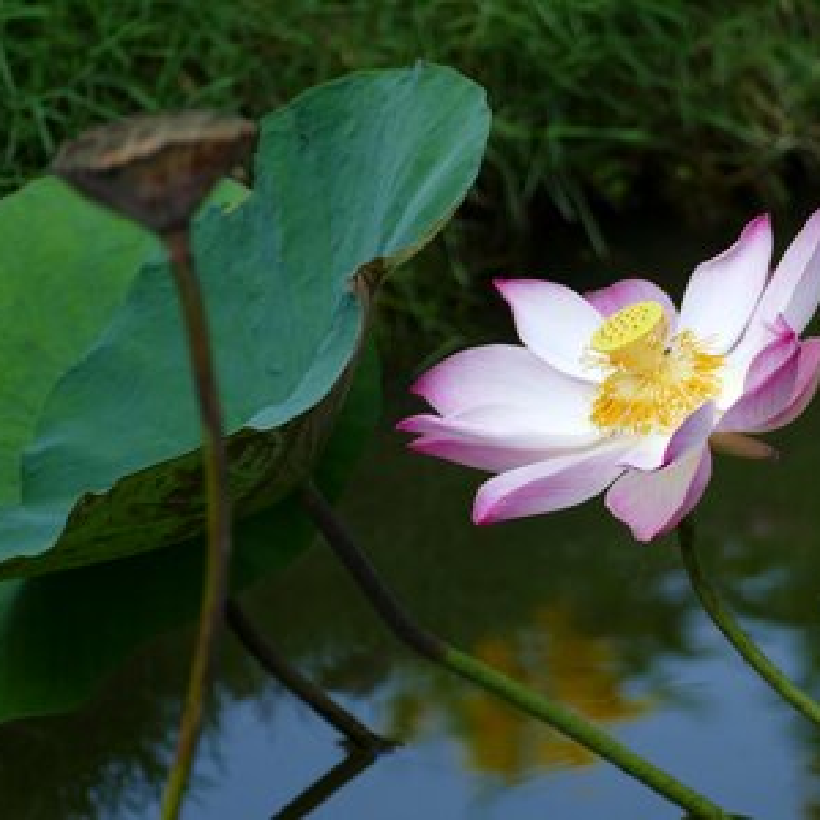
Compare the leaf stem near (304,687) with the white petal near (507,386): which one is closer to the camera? The closer one is the white petal.
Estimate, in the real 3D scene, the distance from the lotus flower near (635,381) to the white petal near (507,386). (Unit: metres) I'd say 0.07 metres.
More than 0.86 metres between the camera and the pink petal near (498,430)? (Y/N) Y
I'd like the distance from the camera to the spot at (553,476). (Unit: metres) 1.75 metres.
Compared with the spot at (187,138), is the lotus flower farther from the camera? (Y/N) Y
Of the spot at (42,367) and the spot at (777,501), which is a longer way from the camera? The spot at (777,501) is deeper.
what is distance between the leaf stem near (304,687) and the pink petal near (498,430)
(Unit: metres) Close to 0.39 metres.
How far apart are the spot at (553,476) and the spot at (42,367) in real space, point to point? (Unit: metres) It's about 0.41 metres.
